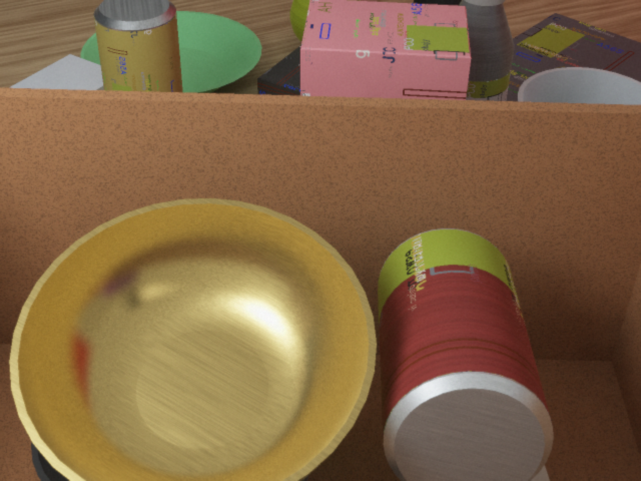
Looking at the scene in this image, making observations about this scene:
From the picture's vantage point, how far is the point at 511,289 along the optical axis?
0.43 meters

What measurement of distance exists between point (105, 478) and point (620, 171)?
0.29 m

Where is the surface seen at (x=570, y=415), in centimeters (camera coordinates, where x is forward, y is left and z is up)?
(52.5, -13.8, -9.6)

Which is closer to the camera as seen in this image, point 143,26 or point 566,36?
point 143,26

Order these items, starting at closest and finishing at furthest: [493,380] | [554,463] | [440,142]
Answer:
[493,380] < [440,142] < [554,463]

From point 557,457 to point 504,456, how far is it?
146mm

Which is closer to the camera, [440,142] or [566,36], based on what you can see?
[440,142]

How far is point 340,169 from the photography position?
478 millimetres

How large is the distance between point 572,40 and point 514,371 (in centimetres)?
57.0

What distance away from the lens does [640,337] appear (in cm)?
50.9

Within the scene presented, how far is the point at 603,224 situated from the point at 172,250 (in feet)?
0.74

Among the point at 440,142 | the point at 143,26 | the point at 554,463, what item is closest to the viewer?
the point at 440,142

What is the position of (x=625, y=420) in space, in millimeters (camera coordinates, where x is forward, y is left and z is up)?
(523, -167, -99)

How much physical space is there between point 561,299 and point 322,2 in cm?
21.6

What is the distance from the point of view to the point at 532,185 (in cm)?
48.1

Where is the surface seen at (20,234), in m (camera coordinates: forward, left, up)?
(0.508, 0.160, 0.003)

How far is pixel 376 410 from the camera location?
0.53 metres

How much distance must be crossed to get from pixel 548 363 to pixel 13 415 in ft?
0.99

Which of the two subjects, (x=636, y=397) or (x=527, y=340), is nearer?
(x=527, y=340)

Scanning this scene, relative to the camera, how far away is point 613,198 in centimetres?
48.5

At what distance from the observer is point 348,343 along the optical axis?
394 millimetres

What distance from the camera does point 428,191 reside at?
485 mm

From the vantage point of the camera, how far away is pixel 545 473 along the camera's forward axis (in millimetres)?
429
